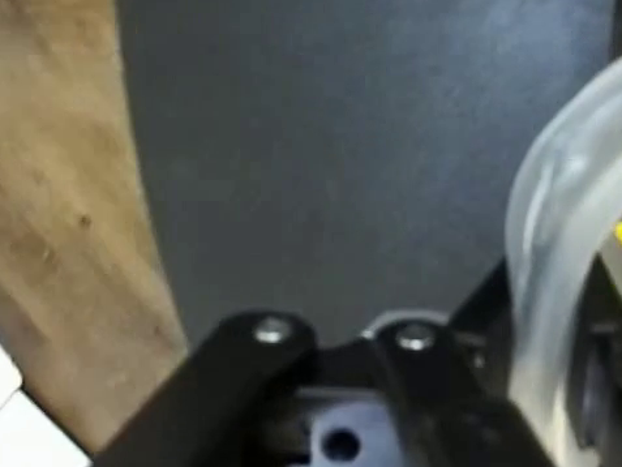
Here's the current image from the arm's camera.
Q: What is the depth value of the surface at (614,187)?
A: Approximately 140 mm.
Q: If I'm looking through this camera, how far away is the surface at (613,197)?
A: Approximately 140 mm.
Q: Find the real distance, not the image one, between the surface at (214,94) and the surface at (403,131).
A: Approximately 56 mm.
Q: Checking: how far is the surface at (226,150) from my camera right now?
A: Approximately 285 mm.
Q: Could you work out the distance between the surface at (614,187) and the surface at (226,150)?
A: Approximately 162 mm.
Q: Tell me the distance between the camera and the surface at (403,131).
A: Approximately 259 mm.
